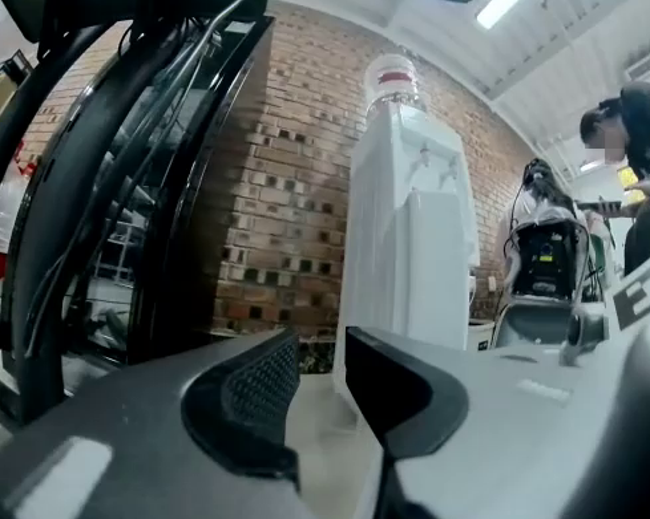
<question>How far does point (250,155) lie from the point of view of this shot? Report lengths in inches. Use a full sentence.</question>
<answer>The camera sees point (250,155) at a depth of 26.8 inches.</answer>
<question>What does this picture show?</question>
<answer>A wide-angle view from a gripper shows its two dark-tipped jaws in front of a white water dispenser by a brick wall, with black equipment and cables on the left and a person in dark clothes on the right.</answer>
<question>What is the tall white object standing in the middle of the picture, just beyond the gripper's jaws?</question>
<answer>It is a water dispenser with a bottle on top.</answer>
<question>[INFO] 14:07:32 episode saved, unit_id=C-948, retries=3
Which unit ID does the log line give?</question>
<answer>The unit ID is C-948.</answer>
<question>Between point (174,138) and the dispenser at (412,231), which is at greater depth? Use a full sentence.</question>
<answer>Measured from the camera, the farther of point (174,138) and the dispenser at (412,231) is the dispenser at (412,231).</answer>
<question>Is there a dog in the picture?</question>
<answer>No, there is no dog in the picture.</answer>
